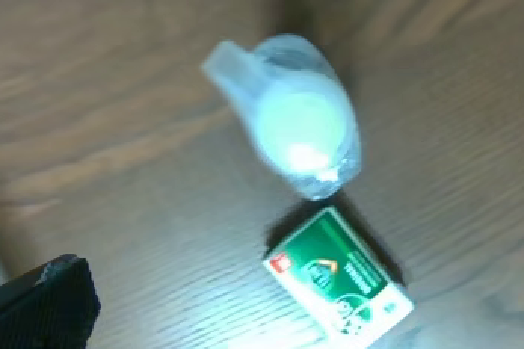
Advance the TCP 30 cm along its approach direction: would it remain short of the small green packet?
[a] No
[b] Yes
a
